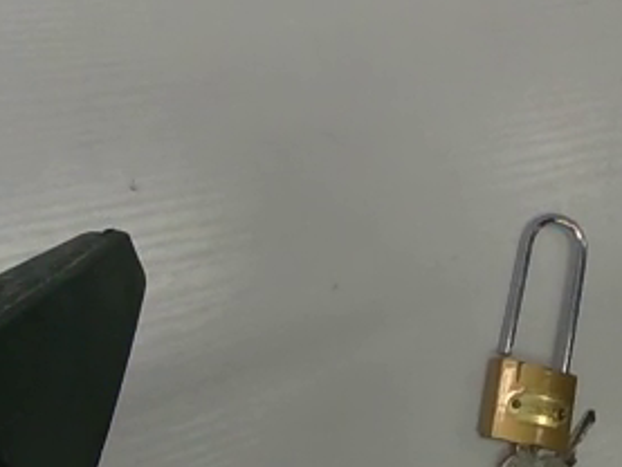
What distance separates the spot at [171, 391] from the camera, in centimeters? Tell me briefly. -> 26.9 centimetres.
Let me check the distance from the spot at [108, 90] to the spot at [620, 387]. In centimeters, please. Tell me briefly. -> Roughly 20.1 centimetres in a straight line.
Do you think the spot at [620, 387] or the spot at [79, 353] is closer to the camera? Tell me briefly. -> Looks like the spot at [79, 353].
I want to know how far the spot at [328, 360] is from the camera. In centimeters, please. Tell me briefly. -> Roughly 28.2 centimetres.
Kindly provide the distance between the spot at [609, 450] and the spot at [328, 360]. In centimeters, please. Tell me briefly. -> About 10.6 centimetres, straight-line.
